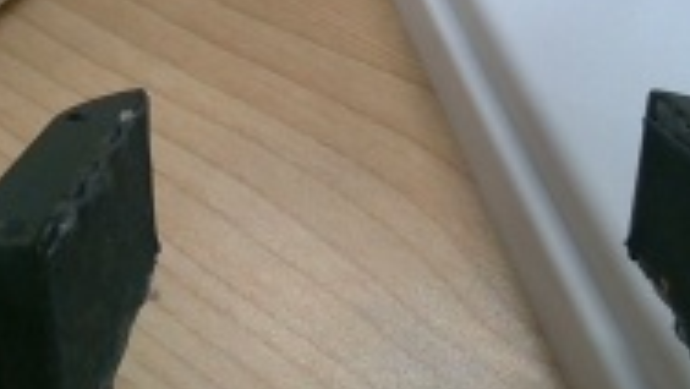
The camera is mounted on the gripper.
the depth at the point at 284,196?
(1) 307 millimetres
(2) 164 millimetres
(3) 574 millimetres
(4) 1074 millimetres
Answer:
2
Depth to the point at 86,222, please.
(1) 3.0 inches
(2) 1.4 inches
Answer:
1
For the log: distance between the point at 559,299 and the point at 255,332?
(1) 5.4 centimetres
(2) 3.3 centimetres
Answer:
1
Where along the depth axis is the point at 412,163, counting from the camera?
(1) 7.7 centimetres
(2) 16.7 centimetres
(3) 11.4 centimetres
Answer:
2
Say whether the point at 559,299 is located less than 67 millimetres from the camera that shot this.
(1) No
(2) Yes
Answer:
1
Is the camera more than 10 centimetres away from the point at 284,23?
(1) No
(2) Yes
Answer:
2
